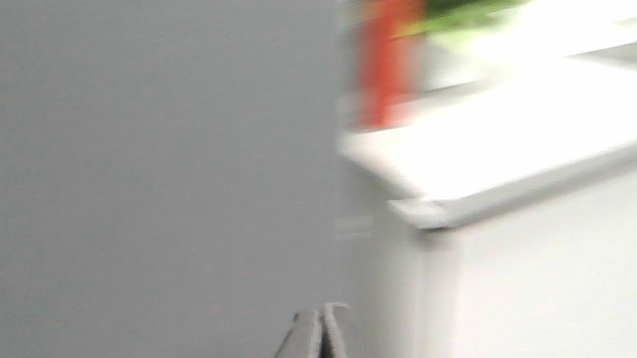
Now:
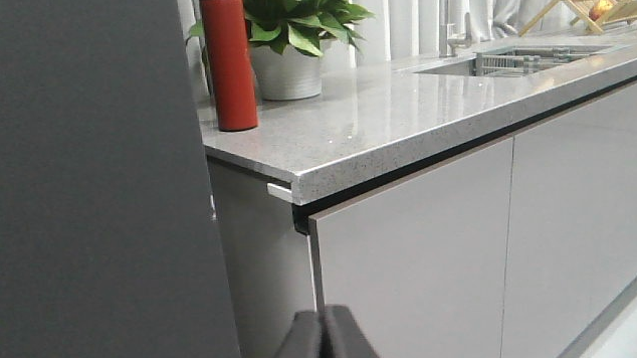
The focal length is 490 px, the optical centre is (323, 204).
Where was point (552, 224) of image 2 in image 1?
out of view
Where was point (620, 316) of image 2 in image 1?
out of view
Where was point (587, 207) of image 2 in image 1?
out of view
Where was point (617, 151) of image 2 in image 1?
out of view
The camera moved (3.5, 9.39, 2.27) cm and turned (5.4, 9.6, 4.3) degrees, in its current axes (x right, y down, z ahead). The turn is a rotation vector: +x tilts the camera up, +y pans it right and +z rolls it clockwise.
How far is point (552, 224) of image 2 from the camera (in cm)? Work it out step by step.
Match in image 1: out of view, so can't triangulate
Estimated depth ≈ 113.8 cm
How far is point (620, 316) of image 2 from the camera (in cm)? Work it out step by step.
Match in image 1: out of view, so can't triangulate
Estimated depth ≈ 172.7 cm
